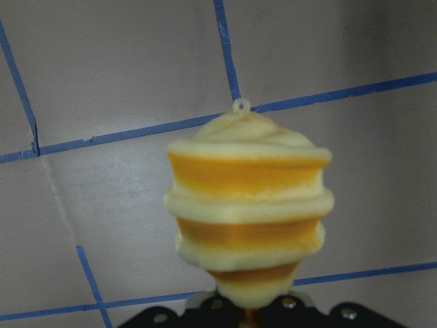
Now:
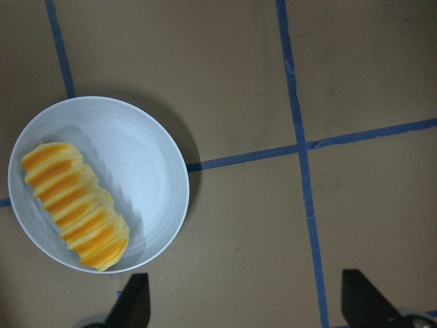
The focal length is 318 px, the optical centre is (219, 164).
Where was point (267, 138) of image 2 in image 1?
[204, 104]
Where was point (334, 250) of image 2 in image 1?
hidden
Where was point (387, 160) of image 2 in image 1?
[326, 127]
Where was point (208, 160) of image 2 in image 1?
[148, 126]
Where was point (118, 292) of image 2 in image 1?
[76, 247]
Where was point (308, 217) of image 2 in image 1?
hidden
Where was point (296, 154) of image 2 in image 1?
hidden
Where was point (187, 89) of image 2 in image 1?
[121, 55]
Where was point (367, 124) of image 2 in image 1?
[305, 90]
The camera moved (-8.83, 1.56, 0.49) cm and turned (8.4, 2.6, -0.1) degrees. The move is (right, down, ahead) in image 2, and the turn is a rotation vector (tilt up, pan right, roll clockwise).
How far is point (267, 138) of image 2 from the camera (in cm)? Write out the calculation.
In image 1: (204, 104)
Lens distortion: small
Without the rotation = (204, 104) rotated by (-8.4, -2.6, 0.1) degrees = (190, 151)
Shift in x = 190 - 267 = -77 px
Pixels from centre = 190 - 219 = -29 px
Depth = (focal length * move right - pixels from centre * move ahead) / shift = (318 * (-8.83) - (-29) * 0.49) / (-77) = (-2807.94 - (-14.21)) / (-77) = -2793.73 / (-77) = 36.3 cm
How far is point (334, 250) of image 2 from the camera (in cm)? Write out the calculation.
In image 1: hidden, so can't triangulate
Estimated depth ~ 38.5 cm
